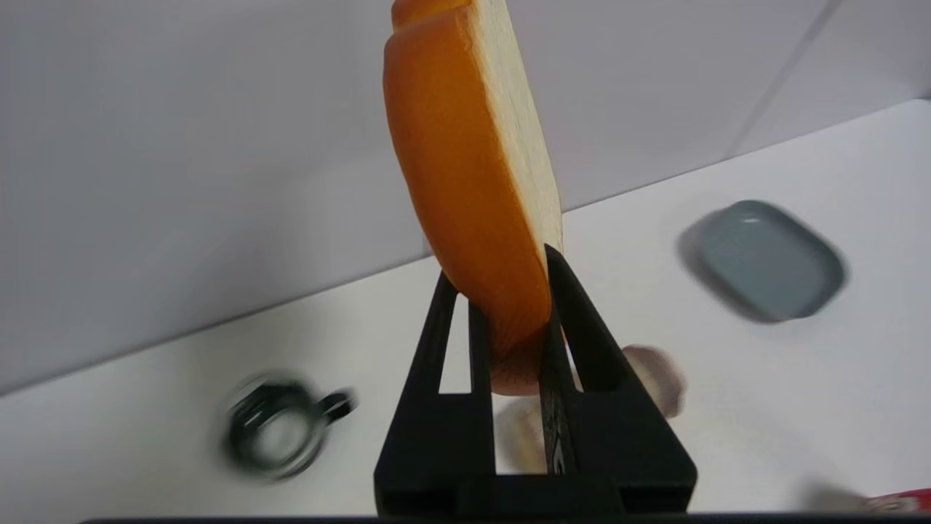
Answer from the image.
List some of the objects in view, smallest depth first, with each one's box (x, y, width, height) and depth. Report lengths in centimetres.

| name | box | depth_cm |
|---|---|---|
| dark glass mug | [223, 373, 132, 107] | 35.4 |
| gray plastic tray | [698, 200, 147, 121] | 49.1 |

